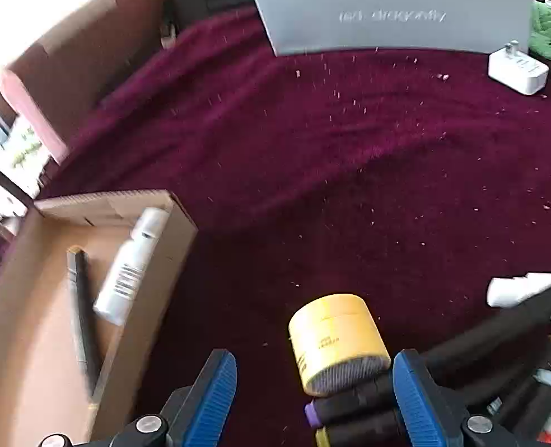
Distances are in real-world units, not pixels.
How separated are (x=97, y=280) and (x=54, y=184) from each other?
201 mm

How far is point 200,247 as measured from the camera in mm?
231

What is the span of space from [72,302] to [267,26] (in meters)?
0.330

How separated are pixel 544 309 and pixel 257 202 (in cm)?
18.4

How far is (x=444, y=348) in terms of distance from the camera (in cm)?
12.1

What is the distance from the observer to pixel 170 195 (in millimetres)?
214

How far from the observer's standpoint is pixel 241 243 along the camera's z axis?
0.221m

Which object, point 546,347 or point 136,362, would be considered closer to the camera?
point 546,347

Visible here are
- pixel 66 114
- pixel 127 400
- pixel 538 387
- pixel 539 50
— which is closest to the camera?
pixel 538 387

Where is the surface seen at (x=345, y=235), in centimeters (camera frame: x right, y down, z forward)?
(4.1, 0.7, 19.9)

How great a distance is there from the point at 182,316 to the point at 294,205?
0.100m

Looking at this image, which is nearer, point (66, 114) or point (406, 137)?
point (406, 137)

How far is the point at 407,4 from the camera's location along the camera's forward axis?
10.42 inches

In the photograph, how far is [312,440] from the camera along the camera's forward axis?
5.38 inches

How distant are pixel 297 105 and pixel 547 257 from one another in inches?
9.14

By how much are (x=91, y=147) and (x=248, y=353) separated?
1.081ft

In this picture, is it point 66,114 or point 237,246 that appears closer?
point 237,246

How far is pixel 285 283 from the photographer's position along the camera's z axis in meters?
0.193

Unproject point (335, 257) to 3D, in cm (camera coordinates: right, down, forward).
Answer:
(3.4, 1.9, 19.3)

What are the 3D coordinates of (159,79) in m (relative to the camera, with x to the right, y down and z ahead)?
(-0.168, -0.208, 0.444)

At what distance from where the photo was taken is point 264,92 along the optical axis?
0.324m

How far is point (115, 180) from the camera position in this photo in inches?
12.78

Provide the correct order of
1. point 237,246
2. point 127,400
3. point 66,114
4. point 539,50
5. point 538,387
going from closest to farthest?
point 538,387 → point 127,400 → point 237,246 → point 539,50 → point 66,114
